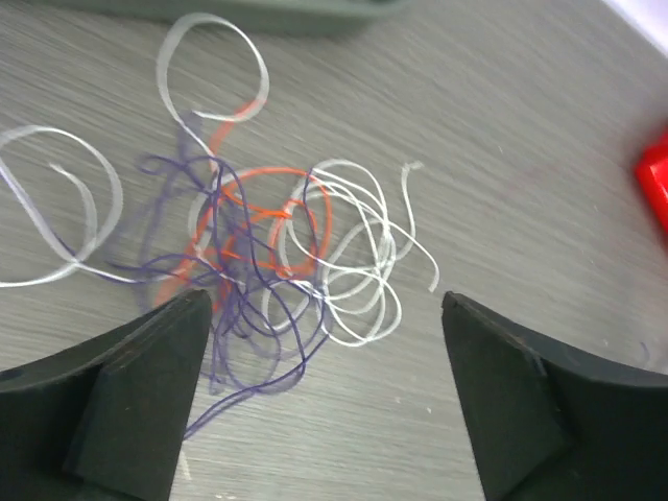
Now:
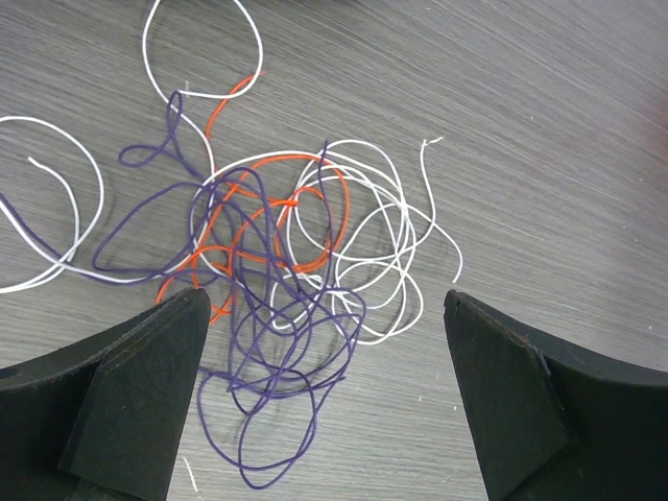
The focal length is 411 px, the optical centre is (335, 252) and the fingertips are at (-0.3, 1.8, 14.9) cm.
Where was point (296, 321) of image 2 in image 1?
[285, 323]
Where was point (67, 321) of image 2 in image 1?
[78, 315]
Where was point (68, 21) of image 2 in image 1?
[95, 47]
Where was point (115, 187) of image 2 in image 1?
[127, 194]
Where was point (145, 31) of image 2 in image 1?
[164, 59]
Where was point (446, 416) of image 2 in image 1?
[421, 418]
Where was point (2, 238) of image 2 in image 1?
[23, 236]
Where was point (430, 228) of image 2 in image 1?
[410, 243]
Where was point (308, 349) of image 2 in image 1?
[295, 349]
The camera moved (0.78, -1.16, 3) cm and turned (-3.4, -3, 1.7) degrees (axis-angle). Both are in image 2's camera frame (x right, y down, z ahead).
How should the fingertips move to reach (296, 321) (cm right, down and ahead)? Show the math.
Match in image 1: (285, 323)
Lens distortion: small
With the camera's turn undone = (285, 323) rotated by (3.4, 3, -1.7) degrees = (309, 299)
Disparity in y = 299 - 321 = -22 px
Pixels from centre = 299 - 252 = 47 px
Depth = (focal length * move down - pixels from centre * move ahead) / disparity = (411 * (-1.16) - 47 * 3) / (-22) = (-476.76 - 141) / (-22) = -617.76 / (-22) = 28.1 cm
Right of the camera = (x - centre x) * depth / focal length = (296 - 335) * 28.1 / 411 = -2.7 cm
Down from the camera = (y - centre y) * depth / focal length = (321 - 252) * 28.1 / 411 = 4.7 cm
Offset = (right, down, depth) - fingertips = (-2.7, 4.7, 28.1) - (-0.3, 1.8, 14.9) = (-2.4, 2.9, 13.2) cm
Would closing now pinch that exact spot? no
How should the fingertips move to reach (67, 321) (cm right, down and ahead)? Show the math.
Match in image 1: (78, 315)
Lens distortion: small
With the camera's turn undone = (78, 315) rotated by (3.4, 3, -1.7) degrees = (110, 296)
Disparity in x = 110 - 67 = 43 px
Pixels from centre = 110 - 335 = -225 px
Depth = (focal length * move right - pixels from centre * move ahead) / disparity = (411 * 0.78 - (-225) * 3) / 43 = (320.58 - (-675)) / 43 = 995.58 / 43 = 23.2 cm
Right of the camera ~ -15.3 cm
Down from the camera ~ 4.0 cm
Offset = (right, down, depth) - fingertips = (-15.3, 4.0, 23.2) - (-0.3, 1.8, 14.9) = (-15.0, 2.2, 8.3) cm
Would closing now pinch that exact spot? no
